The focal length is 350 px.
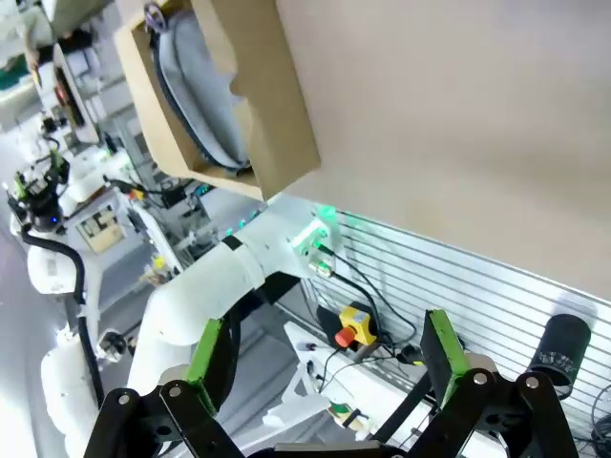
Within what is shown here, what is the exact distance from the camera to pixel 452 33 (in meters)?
0.198

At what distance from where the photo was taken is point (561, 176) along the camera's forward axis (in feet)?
0.643

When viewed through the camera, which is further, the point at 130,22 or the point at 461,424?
the point at 130,22

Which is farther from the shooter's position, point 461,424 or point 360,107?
point 360,107

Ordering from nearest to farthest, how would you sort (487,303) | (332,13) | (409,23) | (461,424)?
(461,424) → (409,23) → (332,13) → (487,303)

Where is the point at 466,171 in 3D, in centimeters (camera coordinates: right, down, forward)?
(13.1, -5.3, 26.0)

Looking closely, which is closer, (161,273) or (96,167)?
(96,167)

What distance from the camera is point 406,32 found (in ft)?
0.732

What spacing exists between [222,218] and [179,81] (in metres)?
2.312

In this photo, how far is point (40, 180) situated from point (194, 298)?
410 mm

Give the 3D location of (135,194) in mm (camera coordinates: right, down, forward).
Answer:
(-1098, -273, 2044)

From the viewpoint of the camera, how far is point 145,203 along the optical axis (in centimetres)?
214.9

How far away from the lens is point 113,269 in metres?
4.484

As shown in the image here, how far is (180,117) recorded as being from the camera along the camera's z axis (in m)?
0.370

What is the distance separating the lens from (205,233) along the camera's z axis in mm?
2584

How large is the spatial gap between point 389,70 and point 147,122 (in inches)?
16.22

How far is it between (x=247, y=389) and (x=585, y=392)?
3.021 meters

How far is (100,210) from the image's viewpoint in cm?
244.8

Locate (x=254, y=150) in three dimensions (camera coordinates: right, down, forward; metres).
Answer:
(-0.050, -0.084, 0.329)

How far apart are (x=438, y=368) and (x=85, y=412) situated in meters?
0.705

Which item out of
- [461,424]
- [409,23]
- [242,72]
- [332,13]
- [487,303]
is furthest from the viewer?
[487,303]

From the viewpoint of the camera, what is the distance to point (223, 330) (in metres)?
0.131

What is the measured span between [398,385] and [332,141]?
648 mm
